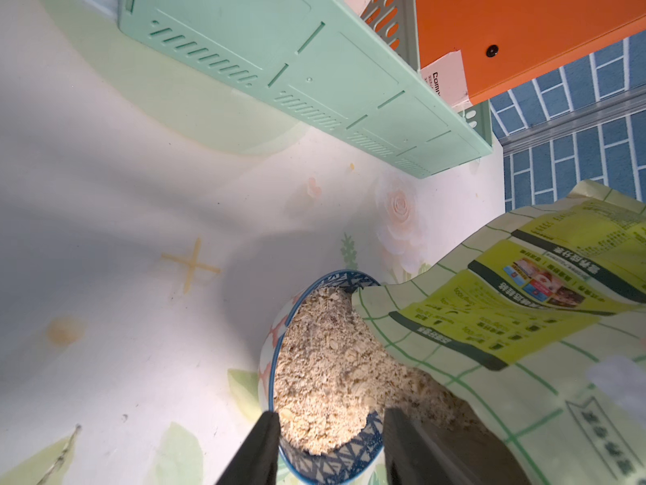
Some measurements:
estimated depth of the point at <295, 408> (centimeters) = 15.8
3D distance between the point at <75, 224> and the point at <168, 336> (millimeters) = 68
